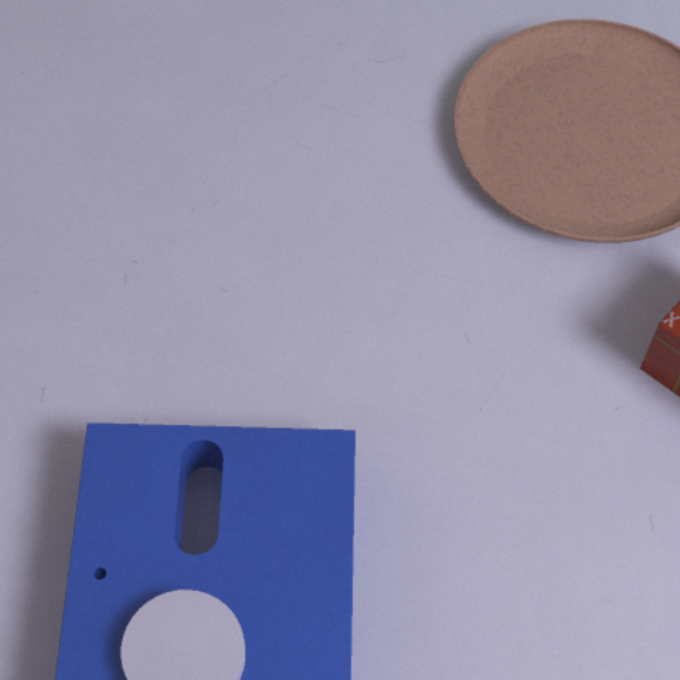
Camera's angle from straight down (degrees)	30
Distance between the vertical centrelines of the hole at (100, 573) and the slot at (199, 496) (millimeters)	54
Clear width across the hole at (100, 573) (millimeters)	5
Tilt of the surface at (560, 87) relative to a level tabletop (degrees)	0
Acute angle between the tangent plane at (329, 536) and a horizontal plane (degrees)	0
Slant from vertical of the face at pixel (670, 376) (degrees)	0
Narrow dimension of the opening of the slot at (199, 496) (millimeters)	19
